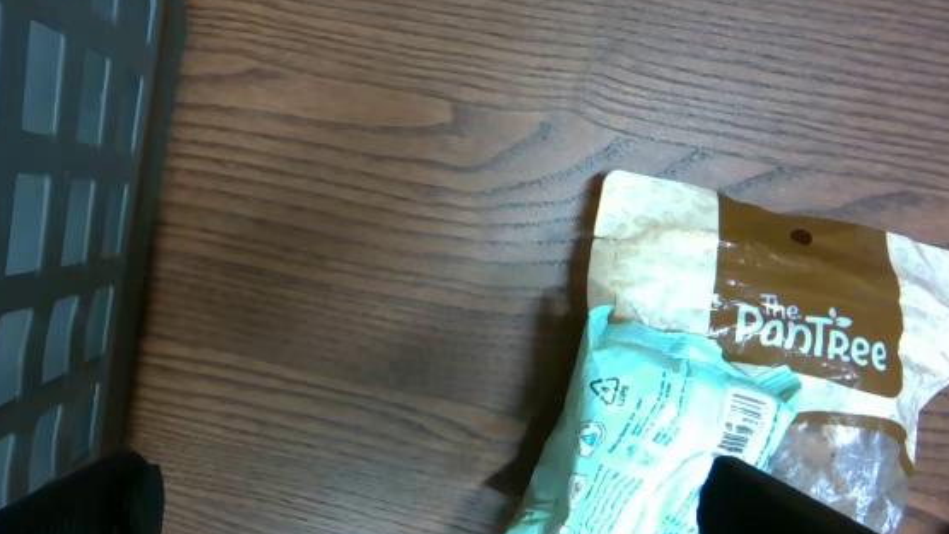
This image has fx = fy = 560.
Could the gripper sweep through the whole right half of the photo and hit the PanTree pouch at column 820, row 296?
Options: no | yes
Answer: yes
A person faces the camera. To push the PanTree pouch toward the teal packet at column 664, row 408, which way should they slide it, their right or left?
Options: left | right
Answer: right
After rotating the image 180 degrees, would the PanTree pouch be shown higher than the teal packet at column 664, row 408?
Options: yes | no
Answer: no
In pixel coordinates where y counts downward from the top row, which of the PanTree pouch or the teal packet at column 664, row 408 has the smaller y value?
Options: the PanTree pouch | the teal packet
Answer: the PanTree pouch
